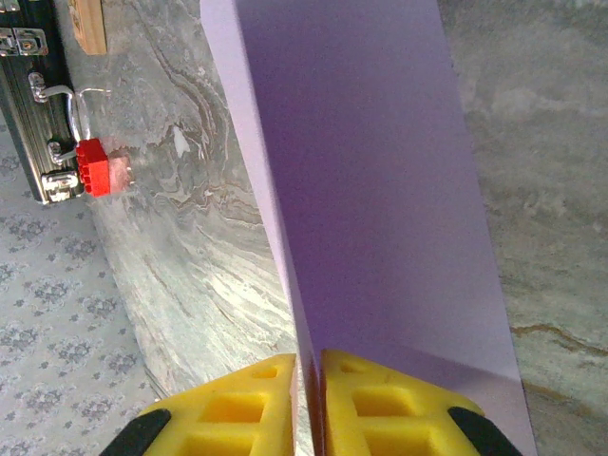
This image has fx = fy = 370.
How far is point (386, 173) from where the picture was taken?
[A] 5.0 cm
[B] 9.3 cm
B
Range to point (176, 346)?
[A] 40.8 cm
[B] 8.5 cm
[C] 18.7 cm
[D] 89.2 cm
A
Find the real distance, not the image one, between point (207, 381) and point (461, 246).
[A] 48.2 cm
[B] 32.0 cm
B
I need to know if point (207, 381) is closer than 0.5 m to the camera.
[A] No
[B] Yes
B
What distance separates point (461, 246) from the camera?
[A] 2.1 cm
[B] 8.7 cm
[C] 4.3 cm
B
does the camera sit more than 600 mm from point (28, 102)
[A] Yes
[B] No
B
